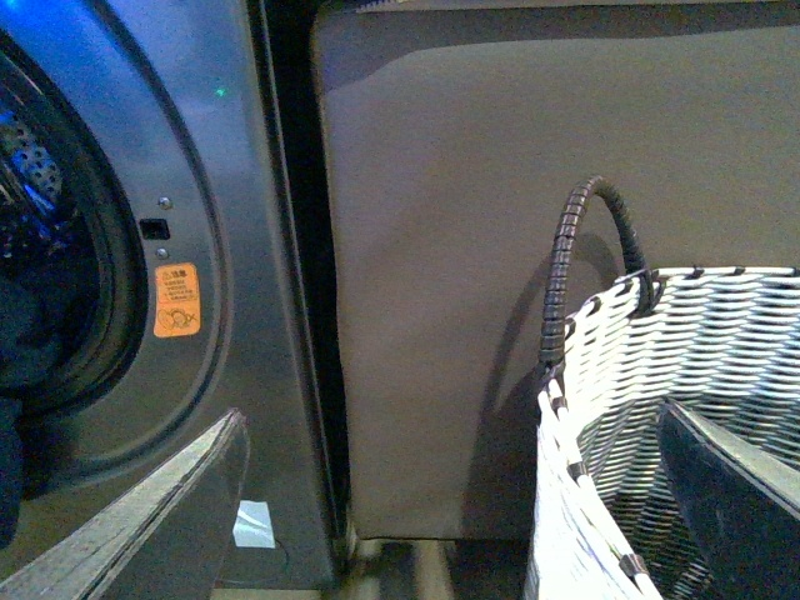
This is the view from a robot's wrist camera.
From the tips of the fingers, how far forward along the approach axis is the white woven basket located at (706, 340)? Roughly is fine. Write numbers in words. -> twenty-four centimetres
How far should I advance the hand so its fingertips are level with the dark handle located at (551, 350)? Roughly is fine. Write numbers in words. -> twelve centimetres
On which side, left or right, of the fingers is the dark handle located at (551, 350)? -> right
